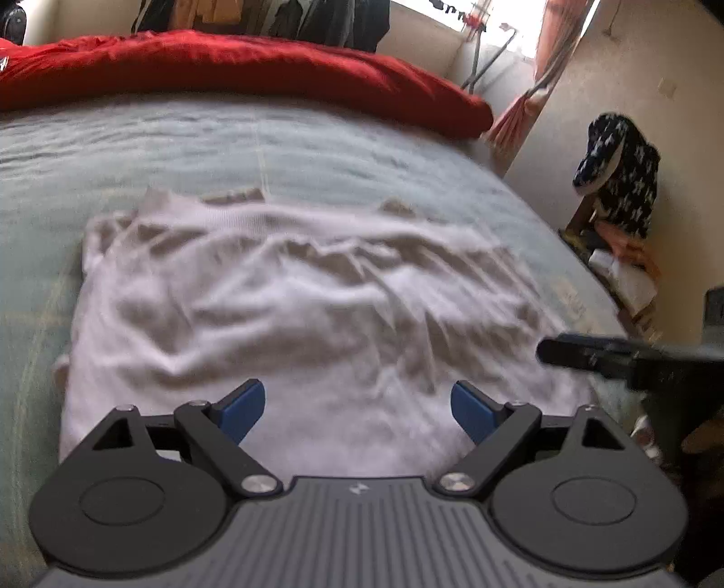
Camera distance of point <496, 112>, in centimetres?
187.4 cm.
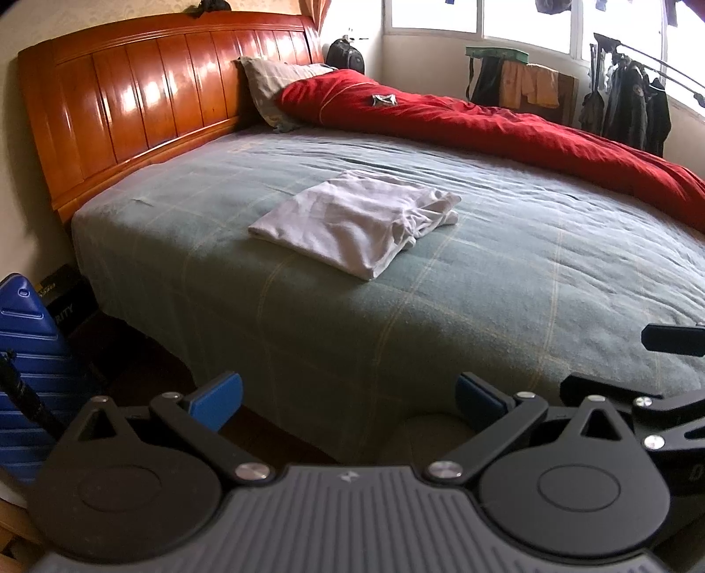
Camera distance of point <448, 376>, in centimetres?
29.8 cm.
